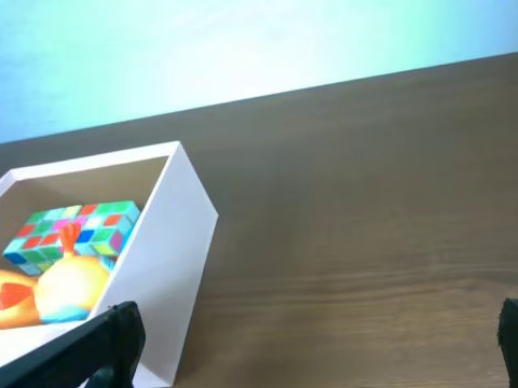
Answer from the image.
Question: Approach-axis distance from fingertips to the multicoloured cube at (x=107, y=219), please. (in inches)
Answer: 8.7 in

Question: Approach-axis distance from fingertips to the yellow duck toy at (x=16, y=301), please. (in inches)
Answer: 4.6 in

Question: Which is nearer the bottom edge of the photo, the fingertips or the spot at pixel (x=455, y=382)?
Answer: The spot at pixel (x=455, y=382)

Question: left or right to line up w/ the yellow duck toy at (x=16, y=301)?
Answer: Left

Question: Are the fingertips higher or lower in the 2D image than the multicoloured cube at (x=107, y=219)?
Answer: Lower

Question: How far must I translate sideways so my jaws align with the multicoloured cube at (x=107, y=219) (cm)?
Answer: Left by 19.9 cm

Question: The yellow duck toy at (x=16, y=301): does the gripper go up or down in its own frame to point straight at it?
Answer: Down

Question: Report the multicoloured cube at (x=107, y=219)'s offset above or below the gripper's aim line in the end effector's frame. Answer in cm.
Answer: Down by 9.2 cm

